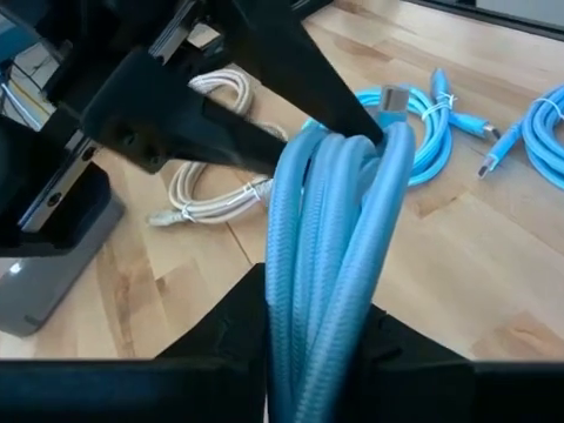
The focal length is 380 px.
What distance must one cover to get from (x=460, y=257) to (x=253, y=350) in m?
0.250

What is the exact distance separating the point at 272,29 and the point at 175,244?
0.954ft

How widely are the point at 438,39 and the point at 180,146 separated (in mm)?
425

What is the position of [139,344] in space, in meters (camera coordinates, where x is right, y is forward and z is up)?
(-0.122, 0.314, -0.114)

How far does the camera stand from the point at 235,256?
0.342m

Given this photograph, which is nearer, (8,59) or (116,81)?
(116,81)

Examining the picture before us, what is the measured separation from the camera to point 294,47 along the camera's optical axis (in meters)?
0.122

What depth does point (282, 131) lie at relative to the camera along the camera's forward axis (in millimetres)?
420

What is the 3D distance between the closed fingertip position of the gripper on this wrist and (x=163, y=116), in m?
0.063

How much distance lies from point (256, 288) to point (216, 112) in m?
0.062

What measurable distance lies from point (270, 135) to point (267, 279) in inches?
2.53

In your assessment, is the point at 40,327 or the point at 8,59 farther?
the point at 8,59

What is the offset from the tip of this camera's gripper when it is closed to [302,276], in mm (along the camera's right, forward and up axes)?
(2, -36, 8)

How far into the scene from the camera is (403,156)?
8.6 cm

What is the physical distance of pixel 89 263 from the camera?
1.313 feet

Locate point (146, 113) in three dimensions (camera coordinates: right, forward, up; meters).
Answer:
(-0.042, 0.114, 0.030)

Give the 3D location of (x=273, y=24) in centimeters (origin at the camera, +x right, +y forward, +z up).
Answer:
(-0.3, 12.0, 5.9)

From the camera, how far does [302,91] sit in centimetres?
12.8

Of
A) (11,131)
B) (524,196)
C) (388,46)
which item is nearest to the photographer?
(11,131)

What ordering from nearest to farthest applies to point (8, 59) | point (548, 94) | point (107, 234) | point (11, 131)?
point (11, 131)
point (548, 94)
point (107, 234)
point (8, 59)

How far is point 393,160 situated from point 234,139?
0.057 m

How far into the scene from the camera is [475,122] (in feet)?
1.090

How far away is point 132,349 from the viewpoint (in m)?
0.312

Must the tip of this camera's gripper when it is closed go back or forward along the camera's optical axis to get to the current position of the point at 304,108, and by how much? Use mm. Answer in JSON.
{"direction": "forward", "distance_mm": 28}

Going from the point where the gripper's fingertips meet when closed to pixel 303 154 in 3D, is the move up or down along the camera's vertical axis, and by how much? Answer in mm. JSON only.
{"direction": "up", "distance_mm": 33}

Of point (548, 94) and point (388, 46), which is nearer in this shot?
point (548, 94)

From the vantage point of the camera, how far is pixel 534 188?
29.2 cm
